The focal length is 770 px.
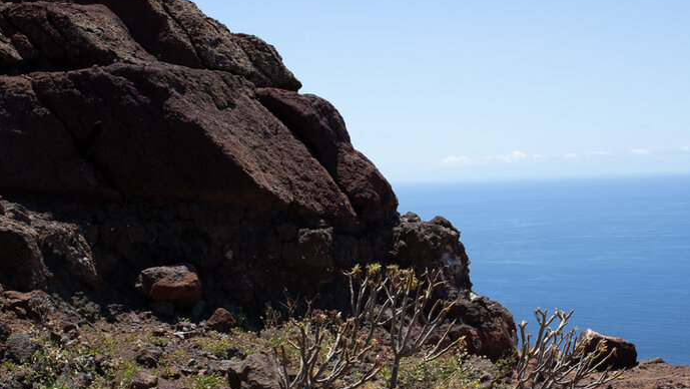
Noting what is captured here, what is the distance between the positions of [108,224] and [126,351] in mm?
1978

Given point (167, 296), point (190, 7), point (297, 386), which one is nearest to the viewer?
point (297, 386)

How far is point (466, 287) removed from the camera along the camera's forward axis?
11.7m

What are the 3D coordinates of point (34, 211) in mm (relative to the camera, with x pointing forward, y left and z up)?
(8525, 3359, -182)

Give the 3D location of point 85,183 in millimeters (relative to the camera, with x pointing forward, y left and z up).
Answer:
(8929, 2947, 117)

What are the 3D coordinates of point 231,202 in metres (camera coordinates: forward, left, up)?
(9.65, 1.40, -0.10)

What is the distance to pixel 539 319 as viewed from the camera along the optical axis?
898 centimetres

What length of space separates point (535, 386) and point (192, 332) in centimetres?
399

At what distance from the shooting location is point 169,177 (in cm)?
935

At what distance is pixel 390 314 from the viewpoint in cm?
985

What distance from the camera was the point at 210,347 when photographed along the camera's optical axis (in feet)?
26.4

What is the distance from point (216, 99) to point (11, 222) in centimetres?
326

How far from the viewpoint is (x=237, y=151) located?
9639 mm

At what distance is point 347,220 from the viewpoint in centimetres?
1064

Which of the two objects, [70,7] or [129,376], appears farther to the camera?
[70,7]

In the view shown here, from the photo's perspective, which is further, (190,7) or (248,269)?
(190,7)

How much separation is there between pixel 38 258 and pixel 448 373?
473 cm

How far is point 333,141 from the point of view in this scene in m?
11.2

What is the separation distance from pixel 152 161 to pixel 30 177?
1.34m

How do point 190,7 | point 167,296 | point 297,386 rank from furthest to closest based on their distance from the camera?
point 190,7
point 167,296
point 297,386

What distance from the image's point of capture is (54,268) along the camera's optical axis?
8.12 m

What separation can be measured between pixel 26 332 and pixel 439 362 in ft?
15.7
